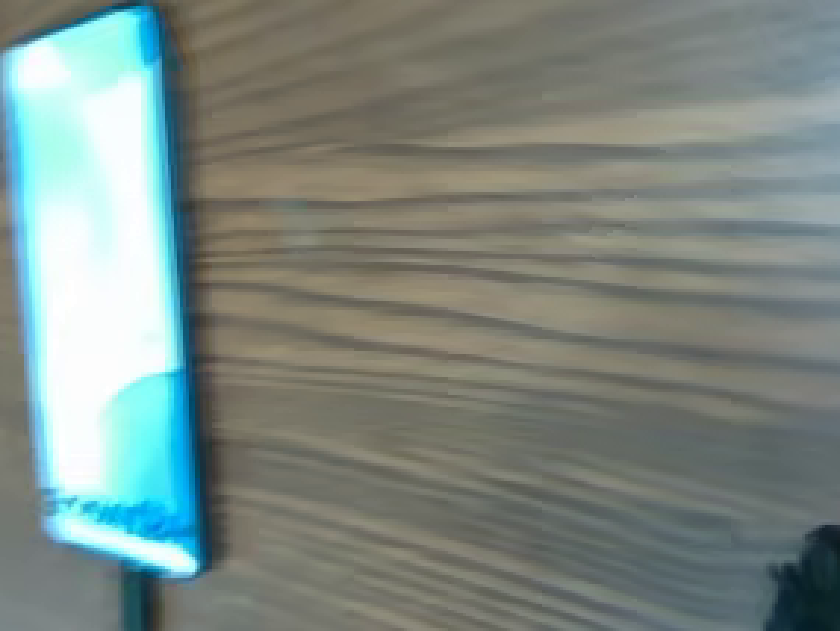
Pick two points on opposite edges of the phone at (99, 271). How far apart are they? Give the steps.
Actual span ≈ 15.7 cm
Opposite edges: (80, 19), (122, 557)
Apparent span = √((122 - 80)² + (557 - 19)²) = 540 px
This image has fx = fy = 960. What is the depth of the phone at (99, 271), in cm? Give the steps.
Depth = focal length × actual span / apparent span = 960 × 15.7 / 540 = 27.9 cm
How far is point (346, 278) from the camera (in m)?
0.23
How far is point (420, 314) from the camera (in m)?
0.21
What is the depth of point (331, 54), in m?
0.22
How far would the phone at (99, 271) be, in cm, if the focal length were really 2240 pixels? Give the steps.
Depth = focal length × actual span / apparent span = 2240 × 15.7 / 540 = 65.1 cm
